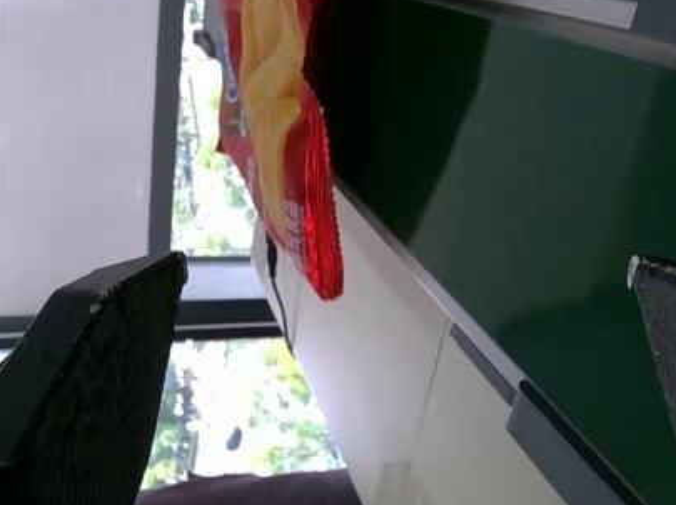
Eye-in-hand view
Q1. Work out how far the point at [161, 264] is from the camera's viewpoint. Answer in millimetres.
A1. about 92 millimetres

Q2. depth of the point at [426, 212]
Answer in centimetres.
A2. about 19.4 centimetres

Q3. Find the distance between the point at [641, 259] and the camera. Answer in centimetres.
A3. about 9.7 centimetres

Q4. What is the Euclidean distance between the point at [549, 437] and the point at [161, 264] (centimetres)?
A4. about 9.7 centimetres

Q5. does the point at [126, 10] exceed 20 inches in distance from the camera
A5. yes

